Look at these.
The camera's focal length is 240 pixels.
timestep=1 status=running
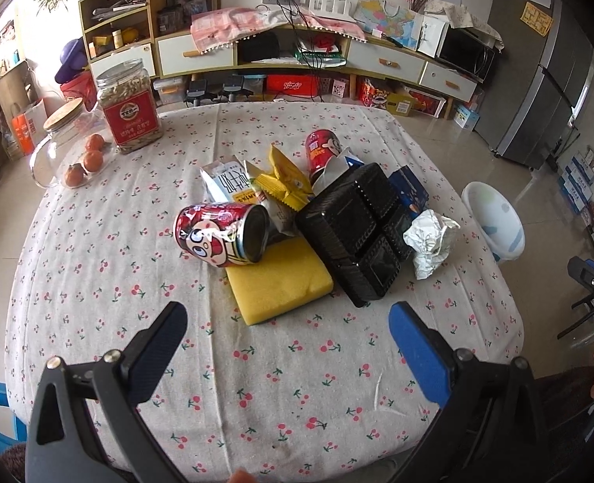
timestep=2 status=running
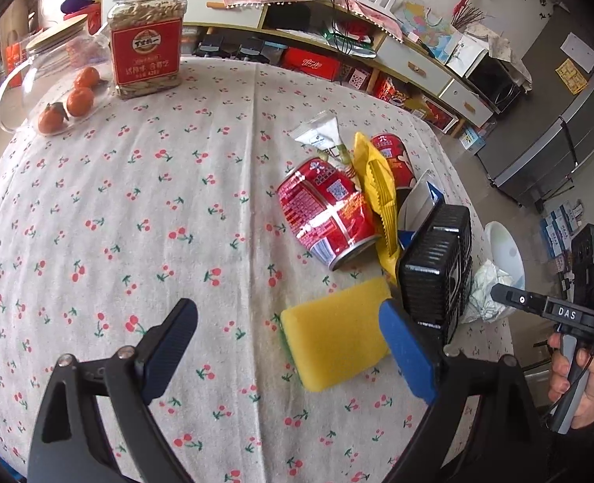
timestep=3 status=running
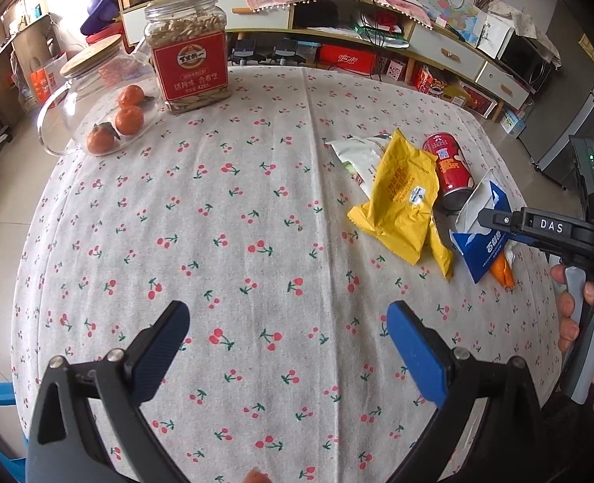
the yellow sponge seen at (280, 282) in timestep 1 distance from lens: 20.9 cm.
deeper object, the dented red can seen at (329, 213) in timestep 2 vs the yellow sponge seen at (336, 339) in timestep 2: The dented red can.
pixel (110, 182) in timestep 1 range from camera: 28.4 cm.
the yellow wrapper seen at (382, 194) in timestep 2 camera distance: 15.6 cm.
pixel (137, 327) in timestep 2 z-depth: 12.9 cm.
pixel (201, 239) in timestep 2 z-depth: 17.1 cm.
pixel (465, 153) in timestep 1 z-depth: 110.0 cm.
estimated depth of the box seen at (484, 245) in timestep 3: 18.3 cm.
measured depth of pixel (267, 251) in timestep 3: 18.8 cm.
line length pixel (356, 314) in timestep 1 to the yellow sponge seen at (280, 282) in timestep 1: 8.6 cm.
